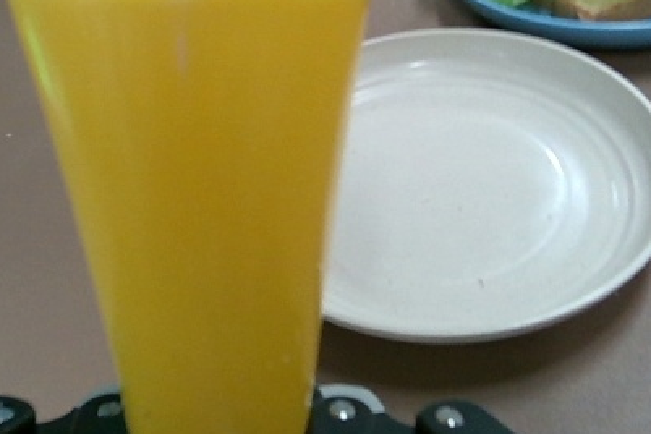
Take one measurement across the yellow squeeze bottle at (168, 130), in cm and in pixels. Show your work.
Physical size ≈ 3.4 cm
Edge pixels: (46, 116), (339, 151)
Size in the image = √((339 − 46)² + (151 − 116)²) = 295 px
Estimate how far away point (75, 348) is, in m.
0.269
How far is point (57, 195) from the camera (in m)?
0.352
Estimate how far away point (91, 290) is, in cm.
29.4
